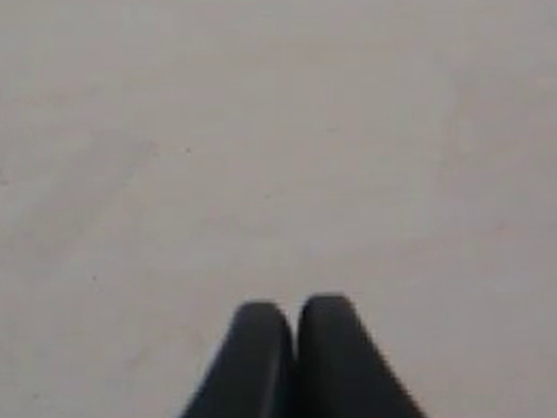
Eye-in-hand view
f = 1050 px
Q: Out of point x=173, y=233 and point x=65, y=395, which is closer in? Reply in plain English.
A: It's point x=65, y=395.
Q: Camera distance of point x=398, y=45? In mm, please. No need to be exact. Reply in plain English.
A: It's 469mm away.
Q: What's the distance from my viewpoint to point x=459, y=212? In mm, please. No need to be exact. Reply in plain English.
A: Depth: 379mm.
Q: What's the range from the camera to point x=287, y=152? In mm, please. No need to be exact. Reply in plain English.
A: 416mm.
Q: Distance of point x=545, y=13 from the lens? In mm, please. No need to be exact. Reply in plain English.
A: 476mm, roughly.
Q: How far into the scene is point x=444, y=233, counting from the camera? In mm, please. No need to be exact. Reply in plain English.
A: Maybe 371mm.
